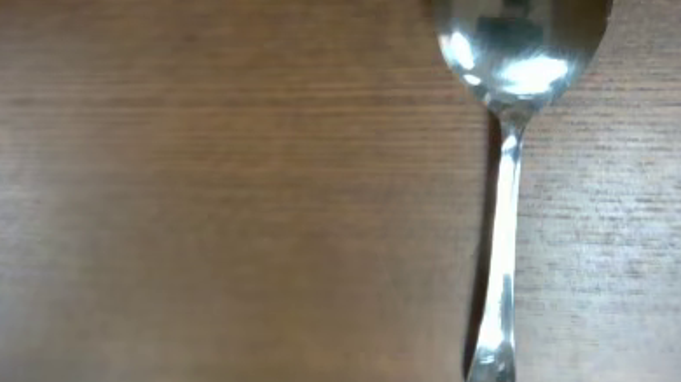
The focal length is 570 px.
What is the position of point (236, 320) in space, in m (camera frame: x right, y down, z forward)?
(-0.038, 0.048, 0.211)

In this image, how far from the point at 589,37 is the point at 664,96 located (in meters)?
0.036

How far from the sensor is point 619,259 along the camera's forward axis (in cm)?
17.7

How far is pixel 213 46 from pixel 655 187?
0.132m

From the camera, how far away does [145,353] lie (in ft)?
0.746

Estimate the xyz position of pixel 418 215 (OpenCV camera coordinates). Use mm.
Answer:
(25, 8, 177)

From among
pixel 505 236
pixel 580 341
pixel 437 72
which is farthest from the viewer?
pixel 580 341

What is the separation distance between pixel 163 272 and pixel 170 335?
3.2 cm

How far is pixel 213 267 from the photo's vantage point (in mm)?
198

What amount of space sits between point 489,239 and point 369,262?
40 mm

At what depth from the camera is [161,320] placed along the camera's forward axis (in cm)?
21.5

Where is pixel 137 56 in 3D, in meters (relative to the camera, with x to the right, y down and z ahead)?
(-0.056, -0.037, 0.160)

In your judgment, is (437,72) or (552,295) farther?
(552,295)

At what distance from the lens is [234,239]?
0.190 metres

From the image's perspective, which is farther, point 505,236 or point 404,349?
point 404,349

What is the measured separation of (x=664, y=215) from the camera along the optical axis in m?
0.166

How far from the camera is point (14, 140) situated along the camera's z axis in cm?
18.0

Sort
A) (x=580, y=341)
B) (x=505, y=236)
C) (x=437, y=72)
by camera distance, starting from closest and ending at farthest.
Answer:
(x=437, y=72) < (x=505, y=236) < (x=580, y=341)

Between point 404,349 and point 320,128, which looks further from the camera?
point 404,349

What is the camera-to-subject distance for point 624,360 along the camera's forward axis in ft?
0.656

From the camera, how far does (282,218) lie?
0.602 ft

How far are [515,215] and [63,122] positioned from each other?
13.9 centimetres

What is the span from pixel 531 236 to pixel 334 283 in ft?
0.223
